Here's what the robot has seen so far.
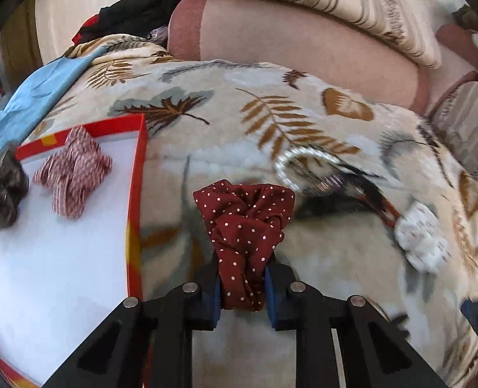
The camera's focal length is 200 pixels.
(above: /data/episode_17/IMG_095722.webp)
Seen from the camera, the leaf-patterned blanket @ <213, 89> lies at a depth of 26.4 cm.
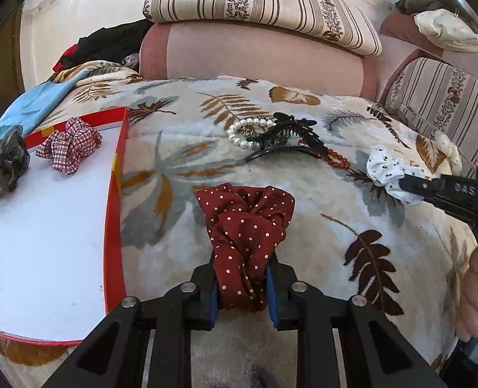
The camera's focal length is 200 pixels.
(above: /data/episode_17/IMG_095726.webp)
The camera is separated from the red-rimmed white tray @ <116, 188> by 13.0 cm.
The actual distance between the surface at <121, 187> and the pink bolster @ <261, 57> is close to 50.4 cm.
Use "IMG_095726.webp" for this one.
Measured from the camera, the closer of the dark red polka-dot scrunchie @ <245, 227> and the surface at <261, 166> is the dark red polka-dot scrunchie @ <245, 227>.
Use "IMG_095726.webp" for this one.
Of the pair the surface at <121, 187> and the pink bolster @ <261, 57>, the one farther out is the pink bolster @ <261, 57>.
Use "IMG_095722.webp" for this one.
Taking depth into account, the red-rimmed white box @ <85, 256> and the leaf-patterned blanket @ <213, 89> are 26.6 cm apart.
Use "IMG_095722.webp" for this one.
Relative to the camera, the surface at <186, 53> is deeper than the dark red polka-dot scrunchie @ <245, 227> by 27.9 cm.
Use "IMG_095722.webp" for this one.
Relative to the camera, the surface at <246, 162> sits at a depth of 18.8 cm.
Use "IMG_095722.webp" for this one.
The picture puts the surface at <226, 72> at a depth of 31.5 cm.
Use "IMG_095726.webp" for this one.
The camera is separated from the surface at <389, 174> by 16.8 cm.
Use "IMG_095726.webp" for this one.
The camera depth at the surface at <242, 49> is 43.5 cm.
